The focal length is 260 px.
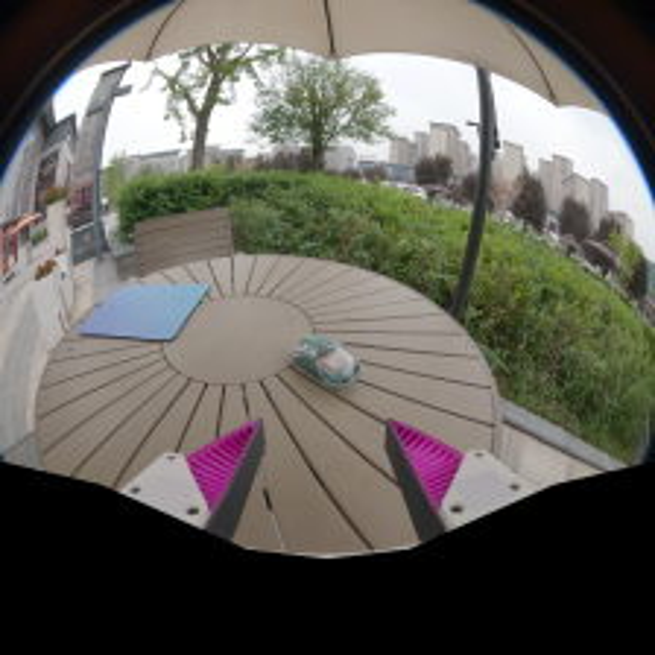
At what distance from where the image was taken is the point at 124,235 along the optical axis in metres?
2.372

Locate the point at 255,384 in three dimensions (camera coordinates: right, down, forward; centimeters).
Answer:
(-8.5, 6.9, 29.0)

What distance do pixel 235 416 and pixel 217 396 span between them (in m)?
0.038

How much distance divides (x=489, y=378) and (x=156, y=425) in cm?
44.8

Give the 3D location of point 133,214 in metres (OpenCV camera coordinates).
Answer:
(-2.471, -1.416, 2.269)

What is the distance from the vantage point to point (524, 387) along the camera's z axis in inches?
48.99

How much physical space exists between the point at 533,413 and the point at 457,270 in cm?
109.8

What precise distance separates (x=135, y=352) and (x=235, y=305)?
0.673 ft

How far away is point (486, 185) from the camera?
25.10 inches

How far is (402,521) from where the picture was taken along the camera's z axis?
15.9cm

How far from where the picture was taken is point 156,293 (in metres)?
0.458

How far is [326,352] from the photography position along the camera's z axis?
1.009ft

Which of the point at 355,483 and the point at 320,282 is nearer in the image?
the point at 355,483

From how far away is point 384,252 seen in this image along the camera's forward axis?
1.870 metres

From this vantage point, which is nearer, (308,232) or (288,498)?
(288,498)

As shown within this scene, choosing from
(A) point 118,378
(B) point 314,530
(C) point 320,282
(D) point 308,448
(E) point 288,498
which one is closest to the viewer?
(B) point 314,530

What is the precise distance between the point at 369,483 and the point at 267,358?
0.208 meters

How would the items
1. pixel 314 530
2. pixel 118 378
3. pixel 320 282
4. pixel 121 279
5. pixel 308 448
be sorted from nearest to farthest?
pixel 314 530 → pixel 308 448 → pixel 118 378 → pixel 320 282 → pixel 121 279

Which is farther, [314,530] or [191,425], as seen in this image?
[191,425]

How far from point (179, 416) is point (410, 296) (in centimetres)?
50.2

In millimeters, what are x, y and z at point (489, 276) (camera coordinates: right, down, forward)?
(1032, -320, 1374)

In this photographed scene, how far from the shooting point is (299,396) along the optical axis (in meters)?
0.283

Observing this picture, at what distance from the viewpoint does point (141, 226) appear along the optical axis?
845mm
